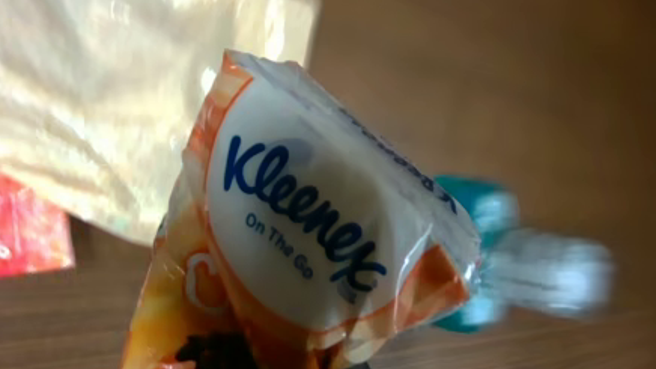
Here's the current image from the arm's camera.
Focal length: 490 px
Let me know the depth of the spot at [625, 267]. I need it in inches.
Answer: 24 inches or so.
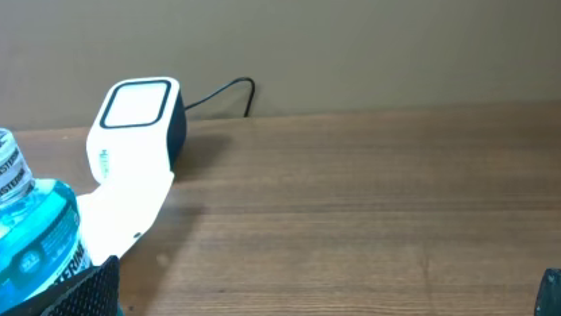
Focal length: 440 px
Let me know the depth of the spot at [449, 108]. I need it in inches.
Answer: 23 inches or so.
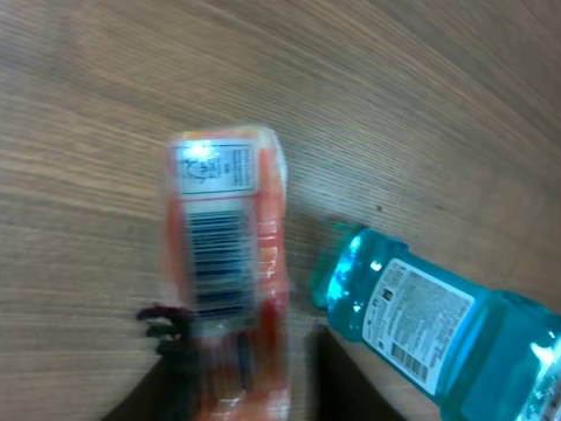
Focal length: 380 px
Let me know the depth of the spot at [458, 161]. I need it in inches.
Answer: 12 inches or so.
